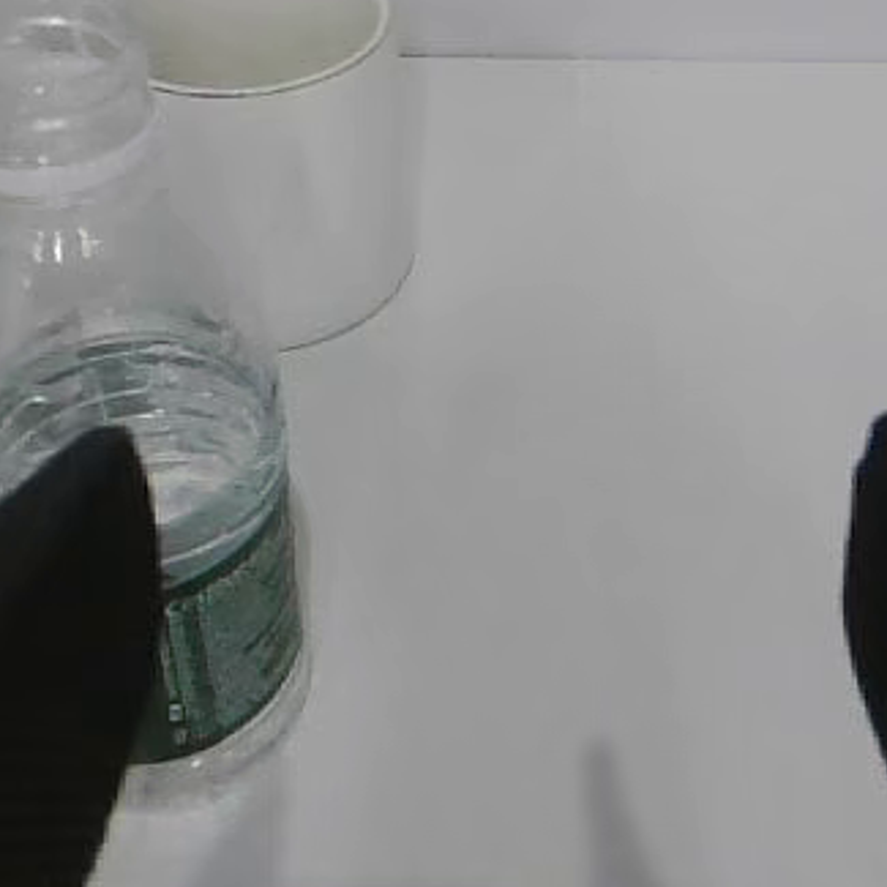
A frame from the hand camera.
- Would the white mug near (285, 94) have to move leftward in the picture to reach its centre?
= no
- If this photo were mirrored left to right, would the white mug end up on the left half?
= no
